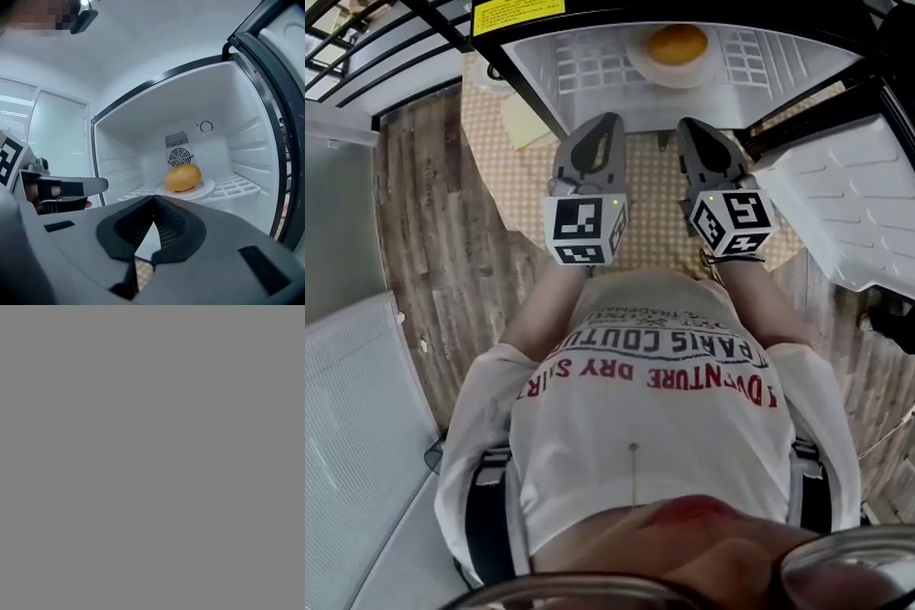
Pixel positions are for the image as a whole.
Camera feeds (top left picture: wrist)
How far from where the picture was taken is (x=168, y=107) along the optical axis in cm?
22.3

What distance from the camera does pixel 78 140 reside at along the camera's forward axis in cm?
60.0

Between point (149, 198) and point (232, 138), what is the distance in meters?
0.264

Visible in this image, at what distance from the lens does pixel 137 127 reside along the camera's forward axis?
0.316 metres

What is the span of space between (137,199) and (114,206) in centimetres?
2.6

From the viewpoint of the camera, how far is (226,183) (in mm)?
186

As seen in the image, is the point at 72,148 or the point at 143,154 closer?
the point at 143,154

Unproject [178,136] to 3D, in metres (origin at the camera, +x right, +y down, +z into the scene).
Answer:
(0.101, -0.062, 0.340)

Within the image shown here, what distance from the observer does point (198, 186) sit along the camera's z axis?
0.206 m

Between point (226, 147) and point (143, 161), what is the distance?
338mm

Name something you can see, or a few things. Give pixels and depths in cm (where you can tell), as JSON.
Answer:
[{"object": "white plate", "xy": [207, 189], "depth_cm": 17.2}, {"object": "wire shelf", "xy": [240, 183]}, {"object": "round fan", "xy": [179, 157], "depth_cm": 33.4}]

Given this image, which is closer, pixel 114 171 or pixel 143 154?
pixel 114 171

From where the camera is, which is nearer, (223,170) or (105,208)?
(105,208)

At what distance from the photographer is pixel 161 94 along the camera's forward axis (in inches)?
6.85

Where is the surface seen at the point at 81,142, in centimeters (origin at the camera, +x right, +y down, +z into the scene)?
(-56.7, -8.2, 61.2)

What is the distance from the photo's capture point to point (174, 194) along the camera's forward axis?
0.675ft

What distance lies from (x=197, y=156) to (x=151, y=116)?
0.697 ft

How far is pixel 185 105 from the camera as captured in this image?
221mm
